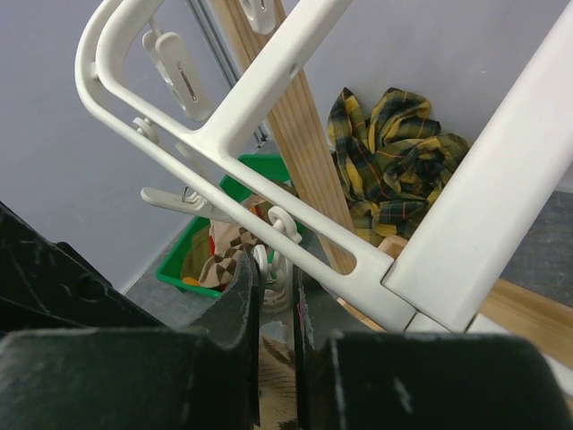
range to the white clip at (166, 48) from gripper tips	4.8 inches.
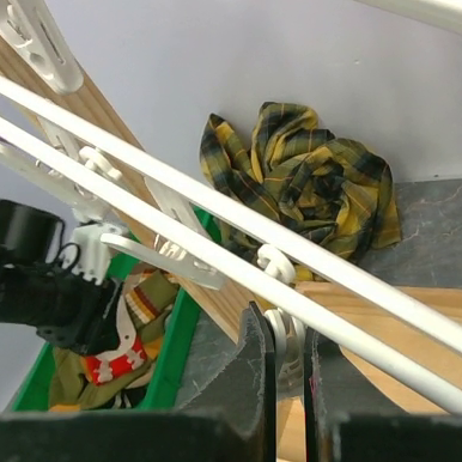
range to the white clip at (20, 18) from gripper tips	7.1 inches.
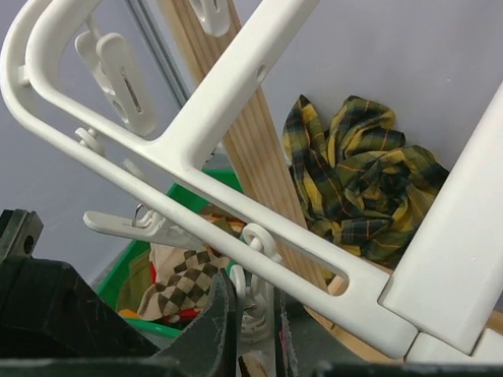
range to the white clip at (106, 53) from gripper tips	4.6 inches.
